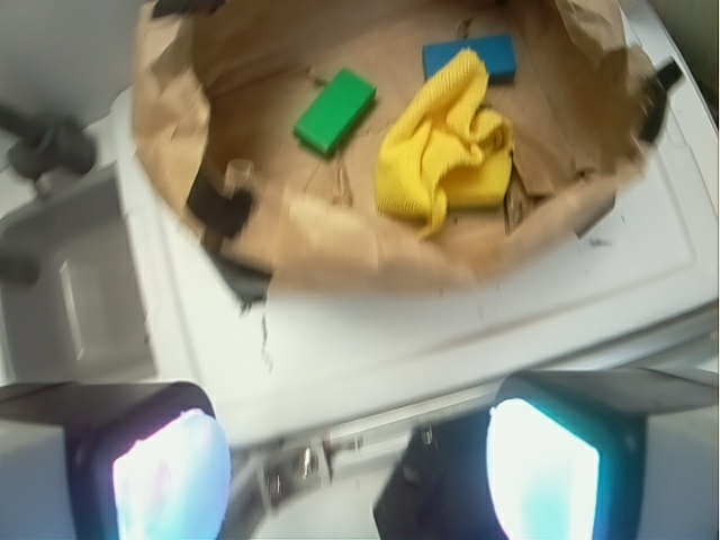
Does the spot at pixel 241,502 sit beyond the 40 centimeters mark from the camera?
no
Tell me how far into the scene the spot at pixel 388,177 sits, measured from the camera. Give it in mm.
233 millimeters
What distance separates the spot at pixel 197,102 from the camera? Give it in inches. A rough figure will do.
7 inches
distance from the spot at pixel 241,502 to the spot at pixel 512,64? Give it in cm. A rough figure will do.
32 centimeters
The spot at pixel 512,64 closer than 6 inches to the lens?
no
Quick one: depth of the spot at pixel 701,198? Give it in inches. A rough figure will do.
9 inches
